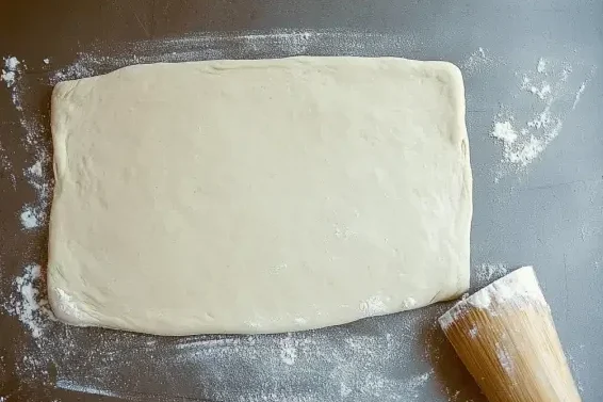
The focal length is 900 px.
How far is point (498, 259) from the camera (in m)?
0.79
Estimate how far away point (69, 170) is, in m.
0.78
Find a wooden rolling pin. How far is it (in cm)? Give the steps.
Pixel: (511, 341)
Edge pixels: (476, 292), (553, 401)
Apparent size = sqrt((553 - 476)^2 + (401 - 292)^2) = 133 px
Physical size: about 11.0 cm
Distance from the camera = focal length * physical size / apparent size = 900 * 11.0 / 133 = 74.4 cm
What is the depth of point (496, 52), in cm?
81.4
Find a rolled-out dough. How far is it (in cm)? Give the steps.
Pixel: (259, 195)
Edge pixels: (51, 211), (470, 176)
Apparent size = sqrt((470 - 51)^2 + (211 - 176)^2) = 420 px
Physical size: about 35.9 cm
Distance from the camera = focal length * physical size / apparent size = 900 * 35.9 / 420 = 76.9 cm
